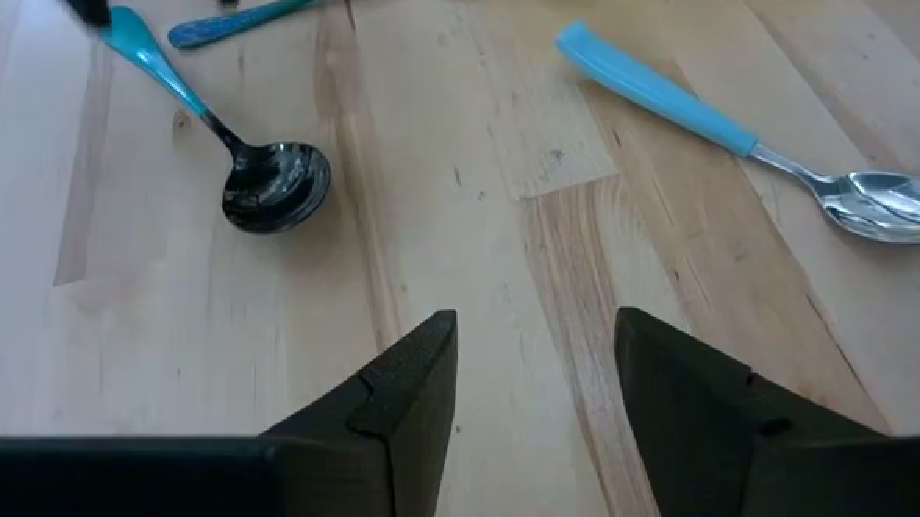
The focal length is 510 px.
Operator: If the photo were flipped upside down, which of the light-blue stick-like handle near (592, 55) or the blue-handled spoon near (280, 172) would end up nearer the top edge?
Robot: the blue-handled spoon
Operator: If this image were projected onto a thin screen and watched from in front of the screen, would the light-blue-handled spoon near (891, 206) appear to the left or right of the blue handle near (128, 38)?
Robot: right
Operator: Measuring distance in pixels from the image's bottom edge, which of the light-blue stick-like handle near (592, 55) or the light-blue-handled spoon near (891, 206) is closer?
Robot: the light-blue-handled spoon
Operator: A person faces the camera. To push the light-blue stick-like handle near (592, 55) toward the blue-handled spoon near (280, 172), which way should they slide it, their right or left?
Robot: right
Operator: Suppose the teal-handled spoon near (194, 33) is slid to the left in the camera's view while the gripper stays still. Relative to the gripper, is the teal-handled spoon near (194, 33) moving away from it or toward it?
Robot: away from it
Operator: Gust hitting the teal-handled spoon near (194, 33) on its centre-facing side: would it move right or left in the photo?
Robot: left
